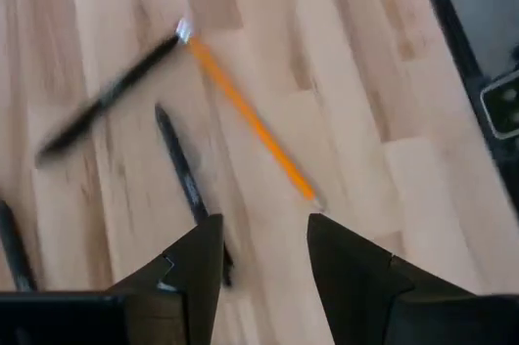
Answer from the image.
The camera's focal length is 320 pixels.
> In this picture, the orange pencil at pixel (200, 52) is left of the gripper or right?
Going by the photo, left.
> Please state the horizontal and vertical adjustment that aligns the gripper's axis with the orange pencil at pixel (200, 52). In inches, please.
You'd move 1.8 inches left and 2.4 inches up.
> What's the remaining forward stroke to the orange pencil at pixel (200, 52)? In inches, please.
6.9 inches in the pointing direction.
